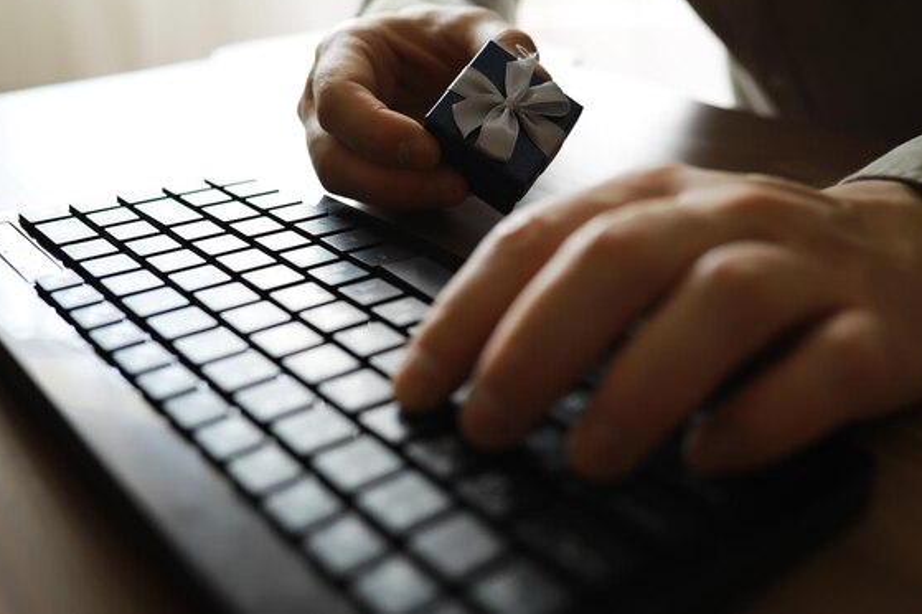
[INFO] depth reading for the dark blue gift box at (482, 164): 0.507 m
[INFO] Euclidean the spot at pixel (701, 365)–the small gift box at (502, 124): 0.161 m
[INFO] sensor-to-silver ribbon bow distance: 0.499 m
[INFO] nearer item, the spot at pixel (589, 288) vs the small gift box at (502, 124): the spot at pixel (589, 288)
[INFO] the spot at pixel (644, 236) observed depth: 0.380 m
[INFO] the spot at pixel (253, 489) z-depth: 0.361 m
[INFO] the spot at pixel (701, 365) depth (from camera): 0.364 m
